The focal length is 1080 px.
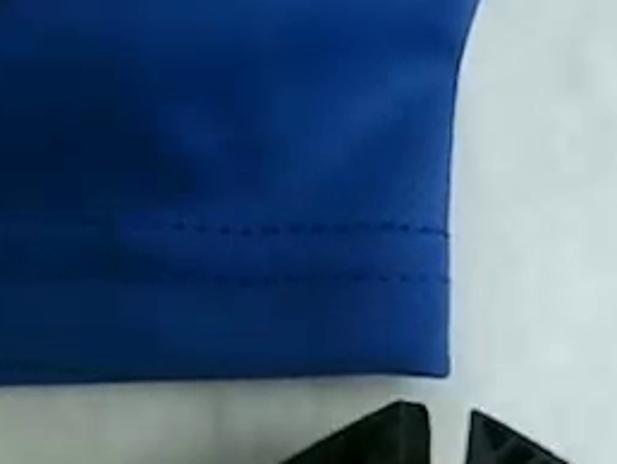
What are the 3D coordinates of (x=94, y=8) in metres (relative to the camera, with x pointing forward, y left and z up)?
(0.132, 0.024, 0.026)

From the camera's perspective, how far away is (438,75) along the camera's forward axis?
0.137 meters

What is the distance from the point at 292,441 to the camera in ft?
0.443

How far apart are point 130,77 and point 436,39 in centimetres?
3.7

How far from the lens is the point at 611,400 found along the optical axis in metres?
0.134

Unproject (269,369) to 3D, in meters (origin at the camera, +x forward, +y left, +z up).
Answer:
(0.130, 0.005, -0.016)

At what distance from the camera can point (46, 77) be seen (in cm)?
13.3

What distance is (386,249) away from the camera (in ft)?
0.430

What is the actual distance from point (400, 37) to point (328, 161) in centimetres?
1.8

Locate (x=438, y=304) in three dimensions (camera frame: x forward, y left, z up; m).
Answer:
(0.132, -0.016, -0.009)

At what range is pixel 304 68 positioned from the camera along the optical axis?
0.440ft

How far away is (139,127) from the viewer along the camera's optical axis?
5.23 inches

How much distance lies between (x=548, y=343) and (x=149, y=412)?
5.0cm

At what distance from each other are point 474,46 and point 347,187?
2.6 cm

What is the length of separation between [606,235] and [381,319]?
32 mm

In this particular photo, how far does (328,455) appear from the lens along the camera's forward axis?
120mm

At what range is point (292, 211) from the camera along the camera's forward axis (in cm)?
13.2

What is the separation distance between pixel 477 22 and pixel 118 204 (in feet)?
0.166
